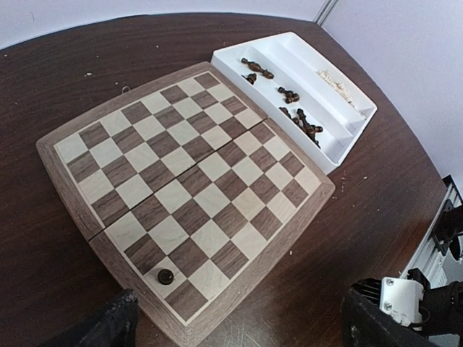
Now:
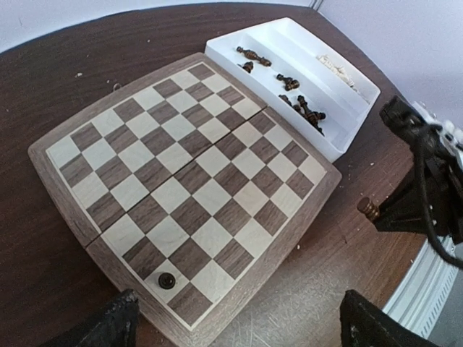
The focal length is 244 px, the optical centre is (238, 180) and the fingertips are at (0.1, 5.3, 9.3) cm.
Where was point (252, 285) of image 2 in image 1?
[246, 285]
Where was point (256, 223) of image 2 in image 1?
[252, 227]
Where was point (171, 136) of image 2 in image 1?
[175, 140]
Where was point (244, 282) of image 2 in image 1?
[239, 282]
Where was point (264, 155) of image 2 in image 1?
[262, 163]
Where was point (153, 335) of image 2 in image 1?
[148, 330]
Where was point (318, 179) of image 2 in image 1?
[313, 189]
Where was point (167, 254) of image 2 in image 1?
[167, 251]
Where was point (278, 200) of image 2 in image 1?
[274, 207]
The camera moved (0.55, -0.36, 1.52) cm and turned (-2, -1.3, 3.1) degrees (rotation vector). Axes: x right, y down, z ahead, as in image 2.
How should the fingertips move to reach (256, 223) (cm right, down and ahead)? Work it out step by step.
Match in image 1: (252, 227)
Lens distortion: small
Corrected for the turn = (252, 227) rotated by (2, 1.3, -3.1) degrees = (260, 217)
Parallax in y = 217 - 223 = -6 px, too small to triangulate
Estimated depth ≈ 25.1 cm
Right of the camera = (x - centre x) * depth / focal length = (256 - 238) * 25.1 / 244 = 1.9 cm
Down from the camera = (y - centre y) * depth / focal length = (223 - 180) * 25.1 / 244 = 4.4 cm
From the fingertips = (right, down, depth) - fingertips = (1.9, 4.4, 25.1) - (0.1, 5.3, 9.3) = (1.8, -0.9, 15.8) cm
Between the fingers? no
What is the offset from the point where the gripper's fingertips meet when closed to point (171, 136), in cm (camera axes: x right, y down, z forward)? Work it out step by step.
Match in image 1: (175, 140)
Lens distortion: small
Corrected for the turn = (175, 140) rotated by (2, 1.3, -3.1) degrees = (178, 135)
Parallax in x = 178 - 171 = 7 px, too small to triangulate
Estimated depth ≈ 26.6 cm
Right of the camera ≈ -7.6 cm
Down from the camera ≈ -5.0 cm
From the fingertips = (right, down, depth) - fingertips = (-7.6, -5.0, 26.6) - (0.1, 5.3, 9.3) = (-7.7, -10.3, 17.3) cm
Between the fingers? no
